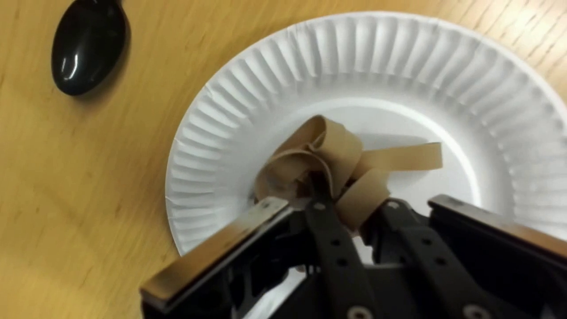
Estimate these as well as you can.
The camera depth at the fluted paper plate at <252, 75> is 173 mm.
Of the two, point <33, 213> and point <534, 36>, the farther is point <33, 213>.
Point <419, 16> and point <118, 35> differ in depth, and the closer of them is point <419, 16>.
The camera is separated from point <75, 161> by 217 mm.
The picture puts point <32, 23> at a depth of 192 mm.
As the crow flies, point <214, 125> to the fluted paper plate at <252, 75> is 38 mm.
